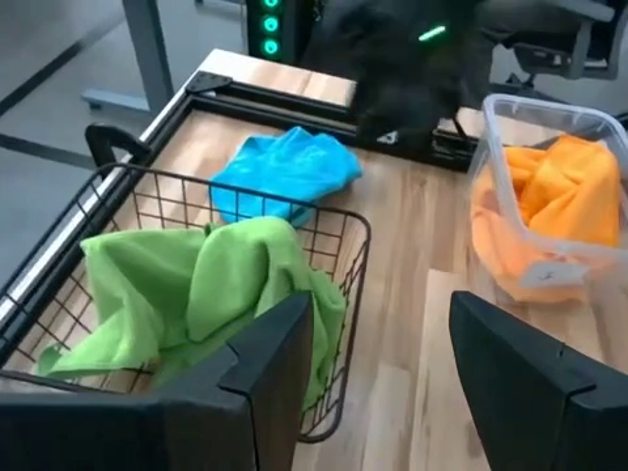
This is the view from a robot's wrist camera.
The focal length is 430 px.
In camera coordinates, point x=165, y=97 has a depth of one hundred eighty-four centimetres.
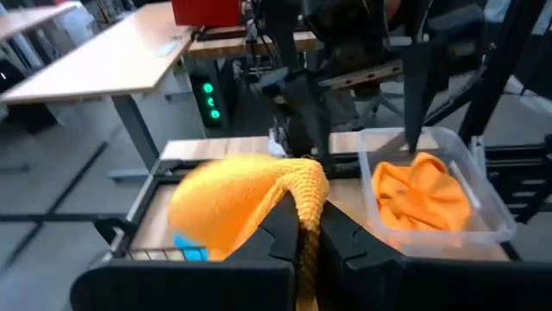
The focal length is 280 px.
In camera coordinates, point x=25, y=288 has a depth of one hundred forty-five centimetres.
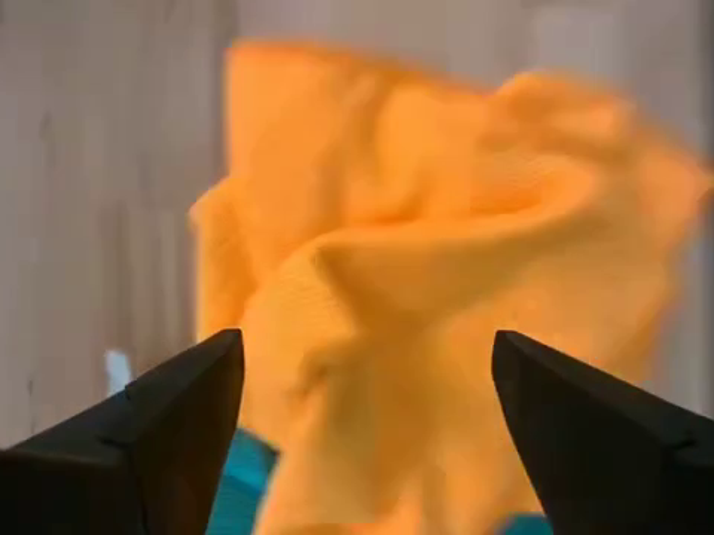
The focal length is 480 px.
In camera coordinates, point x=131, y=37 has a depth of eighteen centimetres.
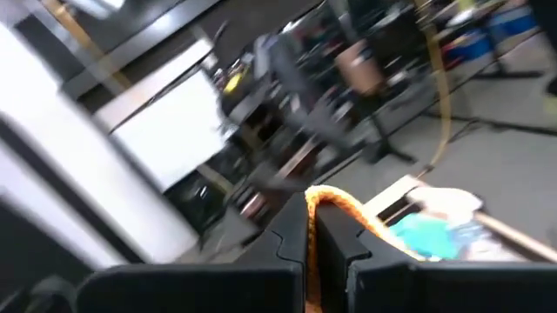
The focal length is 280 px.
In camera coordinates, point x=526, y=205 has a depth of one hundred sixty centimetres.
